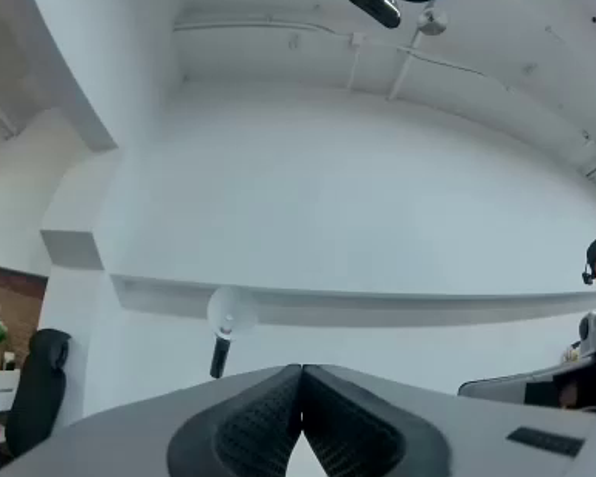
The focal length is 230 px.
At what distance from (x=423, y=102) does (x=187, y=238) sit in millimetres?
2083

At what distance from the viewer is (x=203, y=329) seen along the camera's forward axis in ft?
3.396

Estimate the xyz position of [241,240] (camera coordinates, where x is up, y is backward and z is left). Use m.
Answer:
(-0.006, -1.075, 0.265)

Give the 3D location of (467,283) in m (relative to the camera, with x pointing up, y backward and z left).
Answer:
(-0.233, -1.072, -0.907)

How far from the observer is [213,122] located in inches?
55.26

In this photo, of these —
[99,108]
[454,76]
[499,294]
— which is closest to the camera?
[99,108]

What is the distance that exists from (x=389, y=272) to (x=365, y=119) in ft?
3.662

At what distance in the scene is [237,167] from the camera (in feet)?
4.117

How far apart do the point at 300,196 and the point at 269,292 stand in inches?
20.33

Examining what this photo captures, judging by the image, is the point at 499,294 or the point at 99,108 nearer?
the point at 99,108

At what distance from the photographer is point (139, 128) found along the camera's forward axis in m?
1.209

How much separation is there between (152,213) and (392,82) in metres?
1.919

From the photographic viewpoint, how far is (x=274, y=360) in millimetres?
1003

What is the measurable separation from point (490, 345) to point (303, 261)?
1247mm

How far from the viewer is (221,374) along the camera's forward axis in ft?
2.159

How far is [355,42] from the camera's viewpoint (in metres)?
1.313

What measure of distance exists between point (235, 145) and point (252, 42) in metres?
0.852

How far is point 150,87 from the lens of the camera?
1224 mm

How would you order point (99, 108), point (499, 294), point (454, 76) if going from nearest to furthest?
point (99, 108)
point (499, 294)
point (454, 76)

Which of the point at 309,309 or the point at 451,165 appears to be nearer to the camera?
the point at 309,309

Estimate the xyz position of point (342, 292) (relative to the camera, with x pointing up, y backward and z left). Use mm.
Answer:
(-245, -1025, -200)

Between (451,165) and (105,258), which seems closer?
(105,258)

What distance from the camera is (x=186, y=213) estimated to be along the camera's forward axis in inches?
43.75
